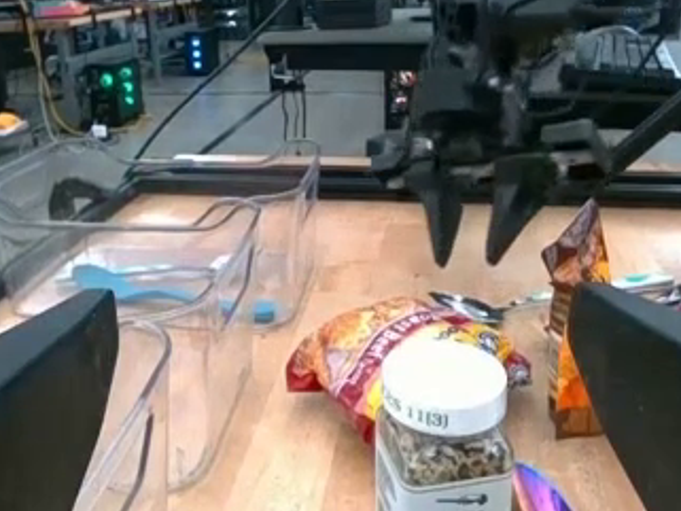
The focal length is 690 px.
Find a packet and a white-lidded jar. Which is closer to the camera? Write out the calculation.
Packet: pixel (342, 350), depth ≈ 41.0 cm
White-lidded jar: pixel (442, 454), depth ≈ 24.0 cm
Comparison: 24.0 < 41.0
Answer: white-lidded jar
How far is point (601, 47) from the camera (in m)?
1.03
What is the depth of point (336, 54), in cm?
115.6
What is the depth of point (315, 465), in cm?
36.6
